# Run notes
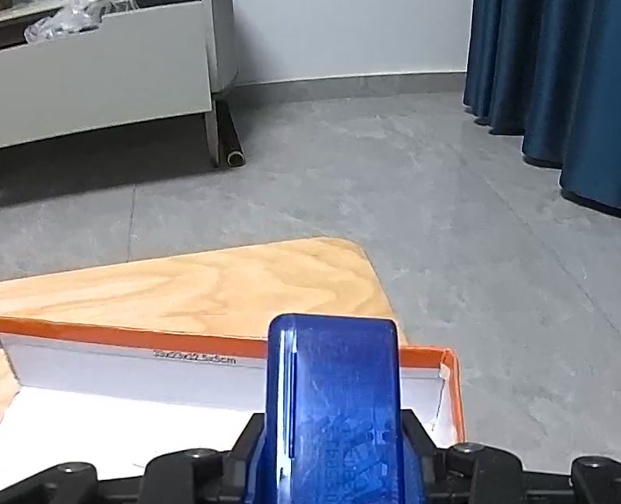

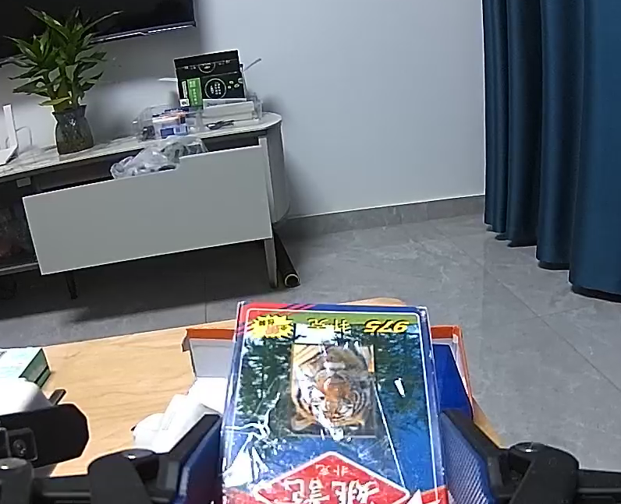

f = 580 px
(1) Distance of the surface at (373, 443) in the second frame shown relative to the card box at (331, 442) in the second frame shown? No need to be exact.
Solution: 1 cm
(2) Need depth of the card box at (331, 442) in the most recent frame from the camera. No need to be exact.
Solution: 14 cm
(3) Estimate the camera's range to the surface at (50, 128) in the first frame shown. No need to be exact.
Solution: 111 cm
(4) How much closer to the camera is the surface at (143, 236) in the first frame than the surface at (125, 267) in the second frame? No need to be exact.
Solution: 68 cm
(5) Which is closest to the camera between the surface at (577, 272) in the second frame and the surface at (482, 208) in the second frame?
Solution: the surface at (577, 272) in the second frame
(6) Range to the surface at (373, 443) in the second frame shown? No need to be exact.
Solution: 14 cm
